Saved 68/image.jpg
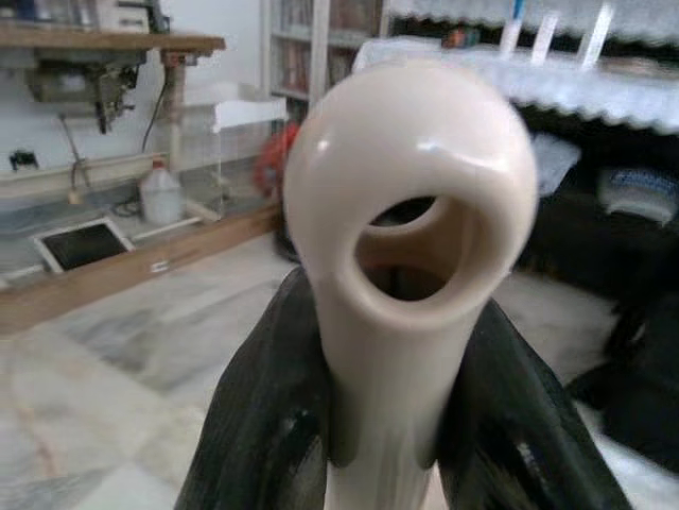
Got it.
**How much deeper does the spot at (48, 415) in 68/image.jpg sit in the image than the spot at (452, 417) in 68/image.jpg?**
Around 33.0 in, I think.

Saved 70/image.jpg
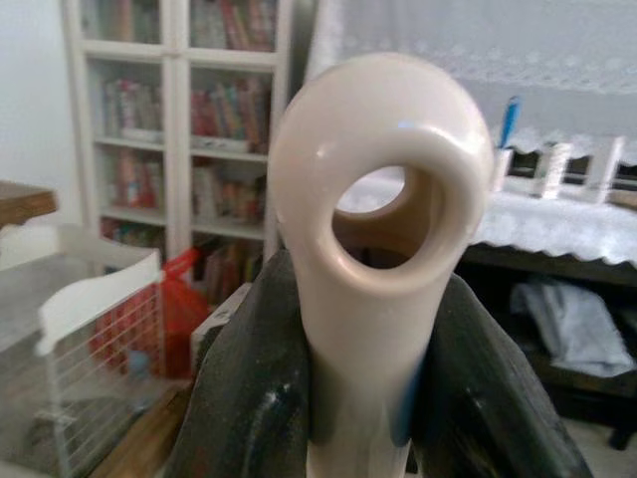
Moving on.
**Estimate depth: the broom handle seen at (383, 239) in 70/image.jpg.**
Its depth is about 2.8 in.

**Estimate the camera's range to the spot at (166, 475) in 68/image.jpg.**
Close to 33.0 in.

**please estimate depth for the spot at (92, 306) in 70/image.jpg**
31.4 in from the camera.

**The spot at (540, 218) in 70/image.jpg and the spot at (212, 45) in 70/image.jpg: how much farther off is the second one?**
Roughly 16.2 in farther from the camera.

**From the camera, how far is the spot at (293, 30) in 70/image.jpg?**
43.8 in or so.

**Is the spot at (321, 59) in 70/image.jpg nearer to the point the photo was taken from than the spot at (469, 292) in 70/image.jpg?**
no

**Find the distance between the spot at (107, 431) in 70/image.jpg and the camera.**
Roughly 37.6 in.

